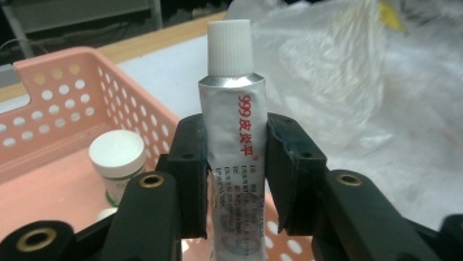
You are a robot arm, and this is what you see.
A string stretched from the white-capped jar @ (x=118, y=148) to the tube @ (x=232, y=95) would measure 5.5 in.
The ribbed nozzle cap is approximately 0.6 in in width.
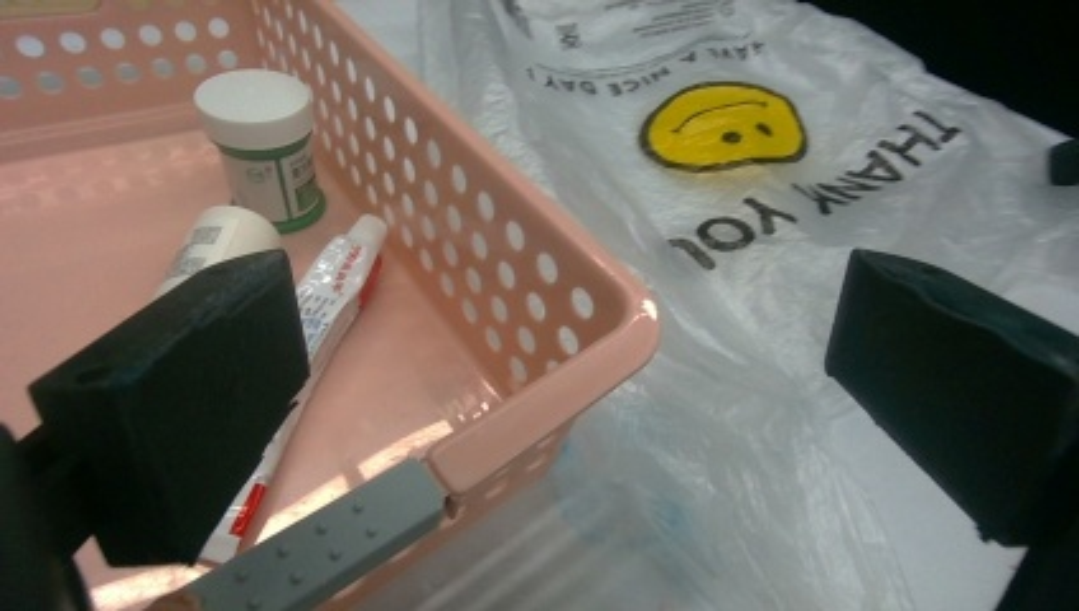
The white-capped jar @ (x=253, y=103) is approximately 1.4 in in width.
